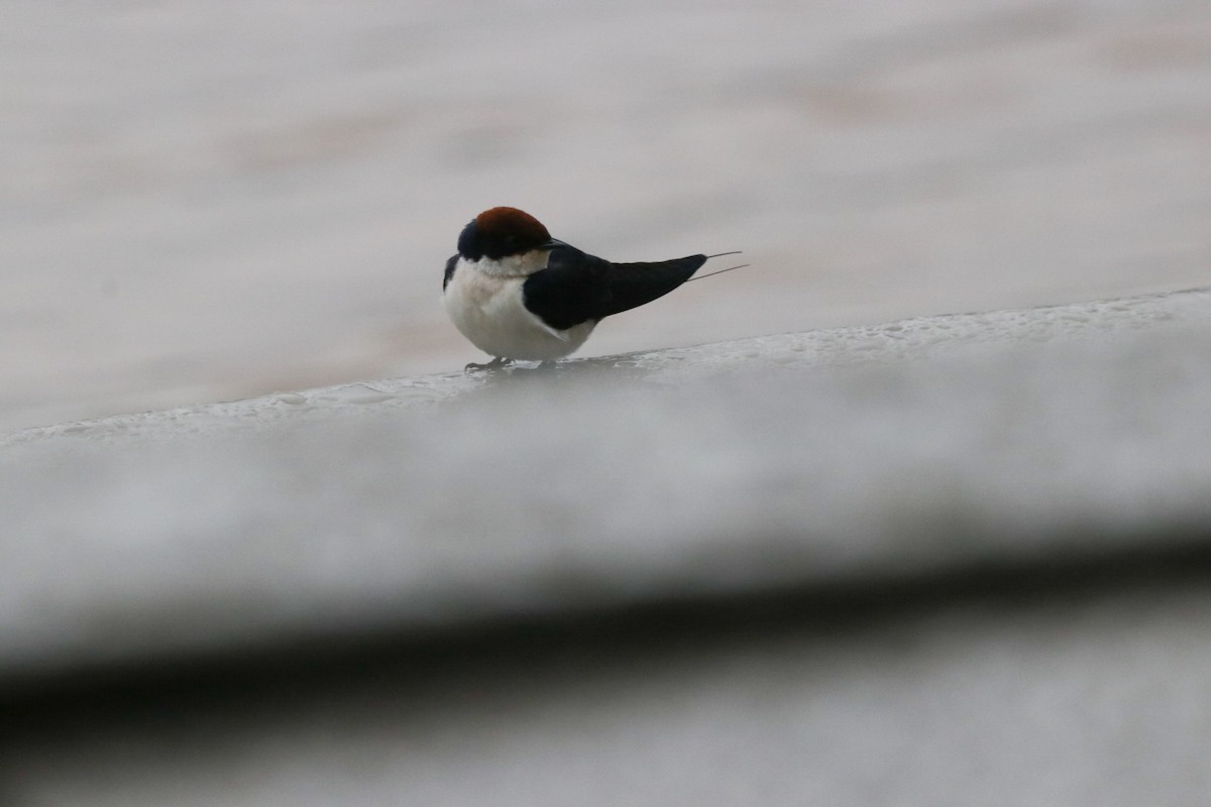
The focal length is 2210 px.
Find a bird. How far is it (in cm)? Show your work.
Position in the image: (541, 290)
Opposite edges: (442, 292), (735, 267)
Size in pixels = sqrt((735 - 442)^2 + (292 - 267)^2) = 294 px
Actual size ≈ 10.5 cm
Depth = focal length * actual size / size in pixels = 2210 * 10.5 / 294 = 78.9 cm
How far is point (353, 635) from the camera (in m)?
0.41
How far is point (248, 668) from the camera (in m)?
0.41
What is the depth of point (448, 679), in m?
0.41
